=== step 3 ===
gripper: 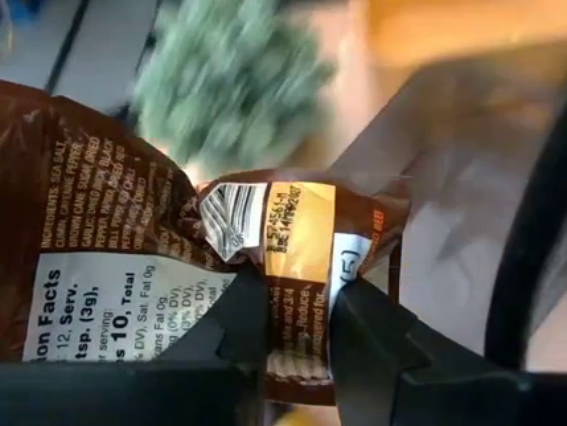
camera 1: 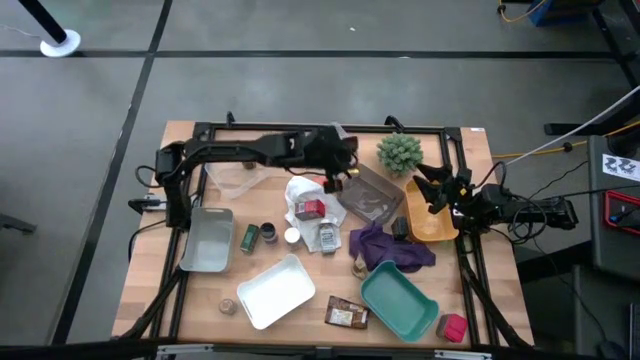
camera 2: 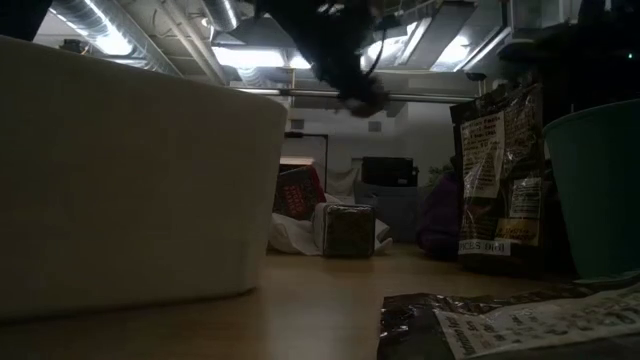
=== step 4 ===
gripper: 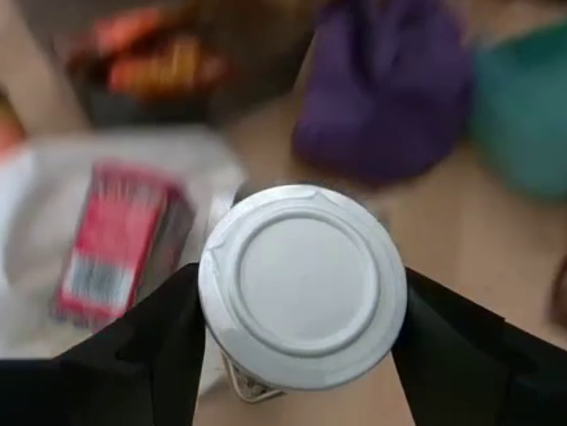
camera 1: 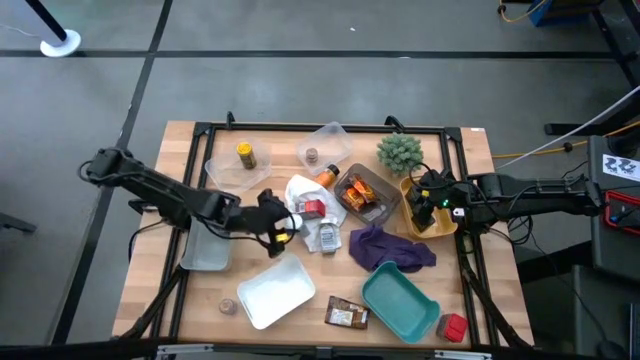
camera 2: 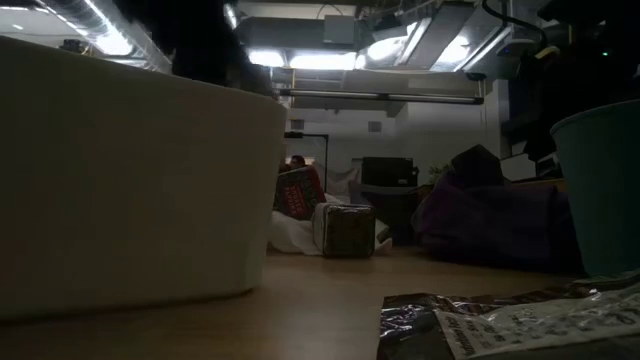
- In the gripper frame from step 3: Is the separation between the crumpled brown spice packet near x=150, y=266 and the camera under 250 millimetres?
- Yes
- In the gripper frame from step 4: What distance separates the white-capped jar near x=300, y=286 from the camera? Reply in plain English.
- The estimated depth of the white-capped jar near x=300, y=286 from the camera is 87 millimetres.
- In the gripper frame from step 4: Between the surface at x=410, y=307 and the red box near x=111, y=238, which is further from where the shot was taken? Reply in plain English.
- Between the red box near x=111, y=238 and the surface at x=410, y=307, the one lying at greater depth is the red box near x=111, y=238.
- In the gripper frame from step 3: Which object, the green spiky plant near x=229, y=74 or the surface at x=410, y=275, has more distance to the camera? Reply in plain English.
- As for the green spiky plant near x=229, y=74 and the surface at x=410, y=275, the farther away is the surface at x=410, y=275.
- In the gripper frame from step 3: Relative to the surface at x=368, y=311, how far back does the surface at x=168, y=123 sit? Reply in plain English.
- With the surface at x=368, y=311 set to zero depth, the surface at x=168, y=123 sits at 209 millimetres.
